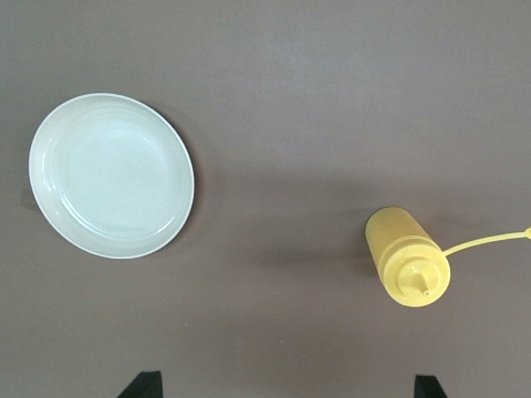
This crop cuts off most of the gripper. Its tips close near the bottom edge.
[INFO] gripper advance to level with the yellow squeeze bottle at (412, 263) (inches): 8.6
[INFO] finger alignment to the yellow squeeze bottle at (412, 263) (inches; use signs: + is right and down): (+3.7, -0.2)
